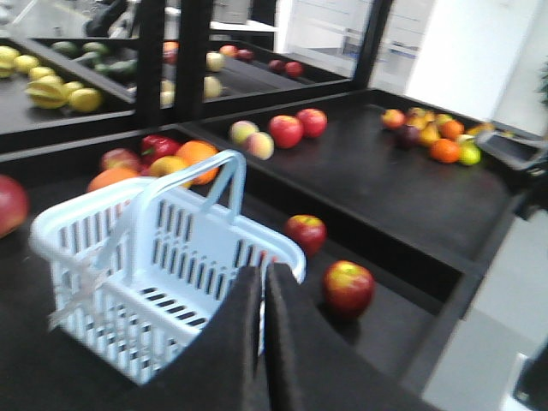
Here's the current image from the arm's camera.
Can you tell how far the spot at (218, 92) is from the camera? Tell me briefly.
About 1.42 metres from the camera.
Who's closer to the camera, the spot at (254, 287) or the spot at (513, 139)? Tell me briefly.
Going with the spot at (254, 287).
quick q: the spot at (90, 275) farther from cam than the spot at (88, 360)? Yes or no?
No
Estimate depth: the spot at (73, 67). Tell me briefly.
Approximately 1.26 metres.
